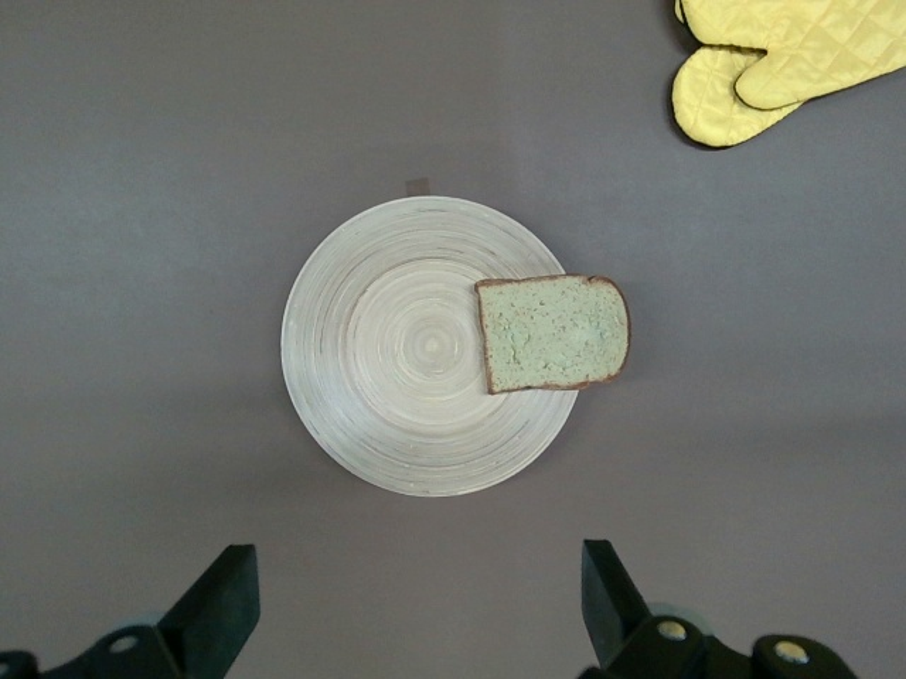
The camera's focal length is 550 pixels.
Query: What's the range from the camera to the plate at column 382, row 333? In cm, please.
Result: 57.4cm
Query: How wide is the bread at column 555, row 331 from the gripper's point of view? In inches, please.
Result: 5.5in
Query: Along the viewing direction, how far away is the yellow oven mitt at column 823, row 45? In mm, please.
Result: 520mm
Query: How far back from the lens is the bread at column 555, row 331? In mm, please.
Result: 525mm
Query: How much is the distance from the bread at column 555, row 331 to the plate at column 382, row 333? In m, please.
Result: 0.178m
